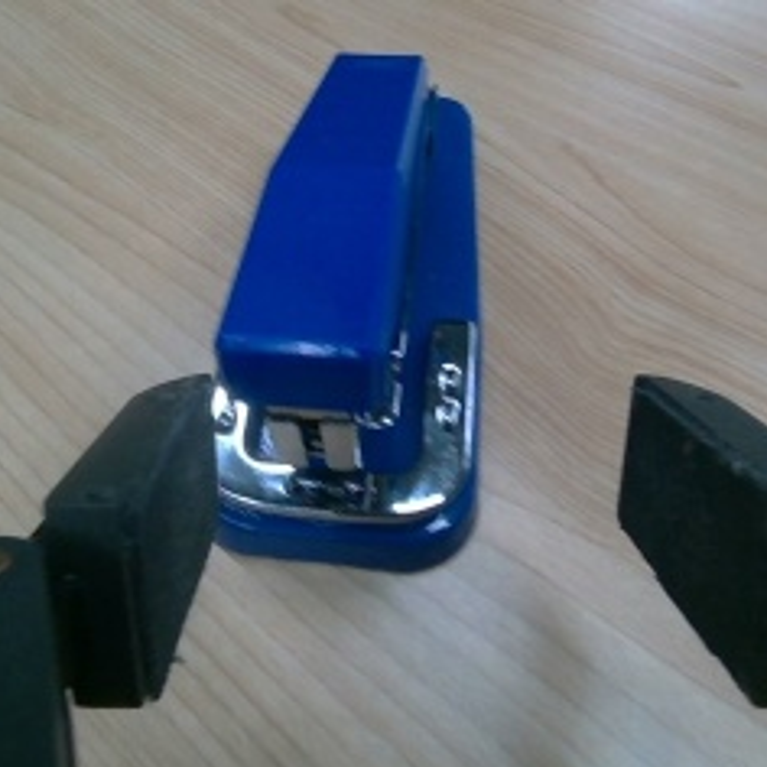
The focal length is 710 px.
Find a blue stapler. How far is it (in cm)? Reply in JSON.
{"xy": [349, 333], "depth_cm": 9.7}
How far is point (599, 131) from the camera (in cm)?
20.7
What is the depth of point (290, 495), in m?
0.135
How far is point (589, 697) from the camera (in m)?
0.126
